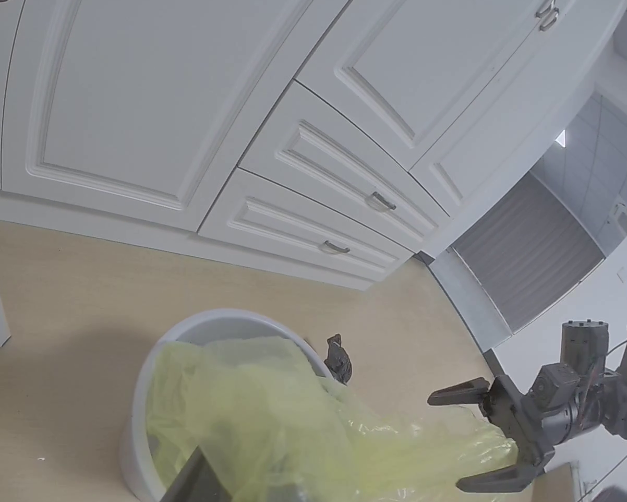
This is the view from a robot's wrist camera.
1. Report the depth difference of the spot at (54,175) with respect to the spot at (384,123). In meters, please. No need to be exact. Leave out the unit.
-0.24
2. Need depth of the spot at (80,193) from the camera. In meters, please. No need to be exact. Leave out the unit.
0.36
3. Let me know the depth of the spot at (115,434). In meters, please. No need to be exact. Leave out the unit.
0.25
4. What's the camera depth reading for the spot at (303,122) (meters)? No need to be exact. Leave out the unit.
0.47
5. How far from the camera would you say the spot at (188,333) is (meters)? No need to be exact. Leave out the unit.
0.22
